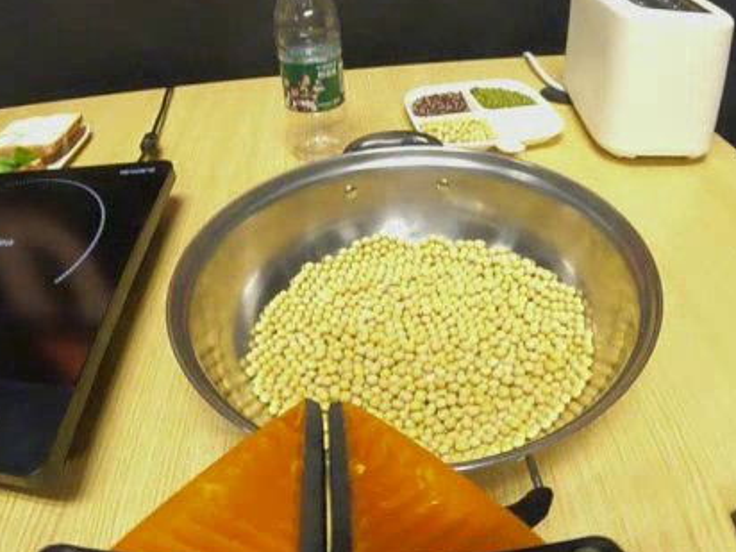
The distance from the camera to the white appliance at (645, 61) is 437 millimetres.
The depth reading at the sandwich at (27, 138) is 513 millimetres.
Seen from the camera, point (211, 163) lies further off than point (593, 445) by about 277 millimetres.
